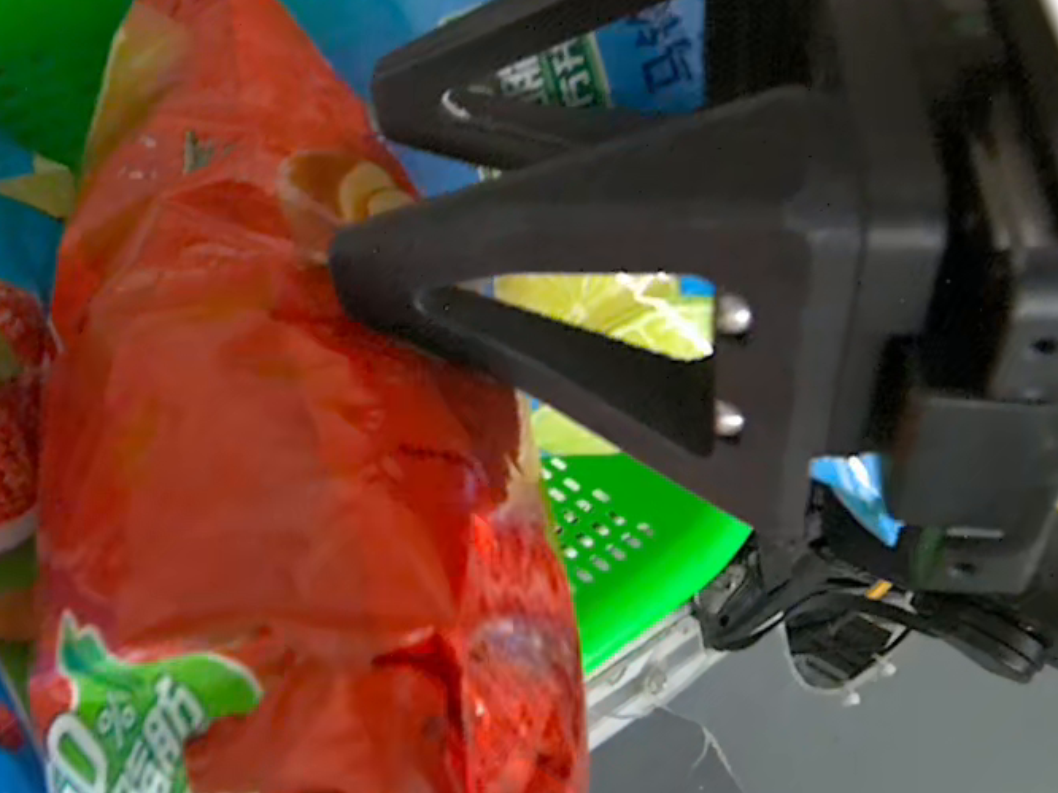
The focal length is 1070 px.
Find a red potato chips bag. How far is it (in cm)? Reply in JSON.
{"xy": [310, 628], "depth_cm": 11.6}
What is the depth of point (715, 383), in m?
0.136
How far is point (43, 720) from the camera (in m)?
0.129
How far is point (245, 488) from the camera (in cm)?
12.7
